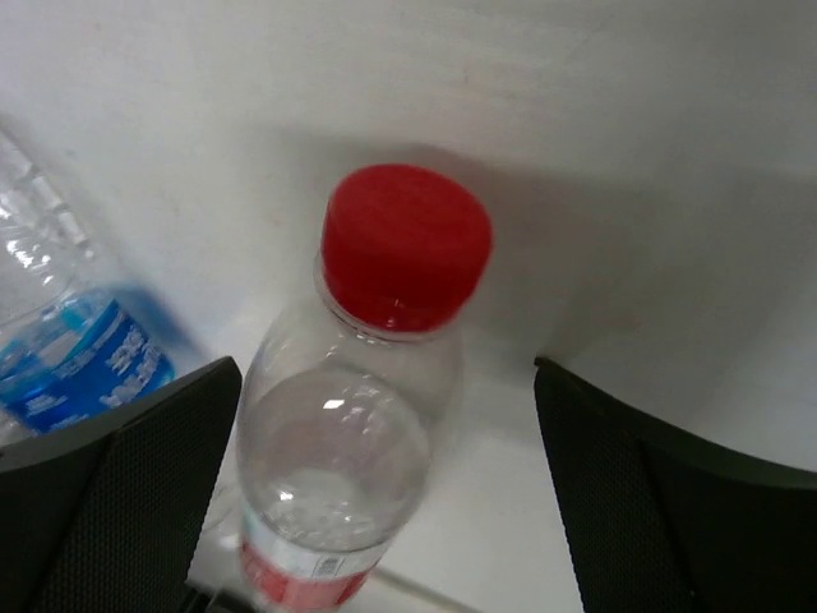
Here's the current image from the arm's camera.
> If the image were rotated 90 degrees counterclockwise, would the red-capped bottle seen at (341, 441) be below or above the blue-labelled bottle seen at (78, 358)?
above
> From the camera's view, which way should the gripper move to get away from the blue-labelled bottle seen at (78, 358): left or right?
right
